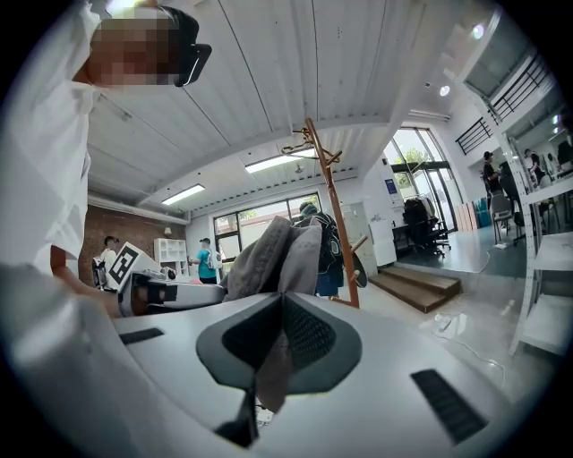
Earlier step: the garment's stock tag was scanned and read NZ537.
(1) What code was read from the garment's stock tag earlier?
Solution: The stock tag code was NZ537.
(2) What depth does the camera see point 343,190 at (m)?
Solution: approximately 3.57 m
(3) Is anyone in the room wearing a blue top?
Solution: Yes, a person near the back of the room is wearing a blue top.
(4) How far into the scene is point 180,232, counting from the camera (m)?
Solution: approximately 3.86 m
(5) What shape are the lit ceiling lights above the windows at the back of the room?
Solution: Long, thin rectangles
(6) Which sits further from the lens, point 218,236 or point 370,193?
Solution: point 218,236
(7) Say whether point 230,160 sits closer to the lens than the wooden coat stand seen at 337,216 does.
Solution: nope
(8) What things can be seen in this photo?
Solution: There are gripper jaws, a piece of grey cloth, a wooden coat stand, several people, office chairs, white shelves, windows and ceiling lights.
